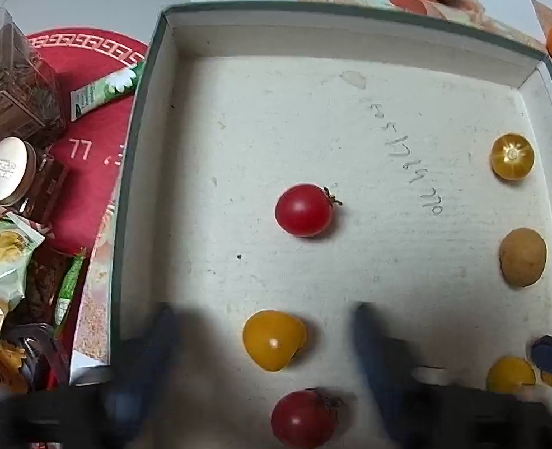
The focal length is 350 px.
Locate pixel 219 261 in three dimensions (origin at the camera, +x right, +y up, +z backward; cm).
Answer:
(-2.2, -1.5, -13.5)

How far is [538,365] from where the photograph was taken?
0.382 ft

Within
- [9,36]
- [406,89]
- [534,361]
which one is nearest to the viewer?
[534,361]

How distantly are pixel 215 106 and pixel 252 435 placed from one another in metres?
0.143

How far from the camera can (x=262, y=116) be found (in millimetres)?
150

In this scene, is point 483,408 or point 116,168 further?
point 116,168

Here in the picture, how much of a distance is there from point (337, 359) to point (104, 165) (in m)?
0.335

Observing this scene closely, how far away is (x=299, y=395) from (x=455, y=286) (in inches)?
3.18

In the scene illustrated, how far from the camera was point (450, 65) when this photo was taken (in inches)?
6.17

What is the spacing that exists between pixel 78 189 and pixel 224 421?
32.4 cm

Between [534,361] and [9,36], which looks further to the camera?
[9,36]

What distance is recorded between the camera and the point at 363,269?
135 mm

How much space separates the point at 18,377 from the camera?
23.4 cm

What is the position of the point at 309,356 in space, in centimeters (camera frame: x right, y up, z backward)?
(1.3, -5.1, -12.7)

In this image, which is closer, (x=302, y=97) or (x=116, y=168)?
(x=302, y=97)

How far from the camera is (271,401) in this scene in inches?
4.83

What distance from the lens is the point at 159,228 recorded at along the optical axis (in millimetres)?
136

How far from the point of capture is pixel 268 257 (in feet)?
0.445

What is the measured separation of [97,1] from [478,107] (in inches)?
47.42

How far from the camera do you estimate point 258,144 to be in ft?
0.482

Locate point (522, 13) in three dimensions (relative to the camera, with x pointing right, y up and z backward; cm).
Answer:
(20.1, 16.7, -18.6)

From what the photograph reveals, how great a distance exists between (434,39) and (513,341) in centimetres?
15.2

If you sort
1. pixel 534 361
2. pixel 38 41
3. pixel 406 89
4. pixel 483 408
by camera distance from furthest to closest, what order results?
pixel 38 41, pixel 406 89, pixel 534 361, pixel 483 408
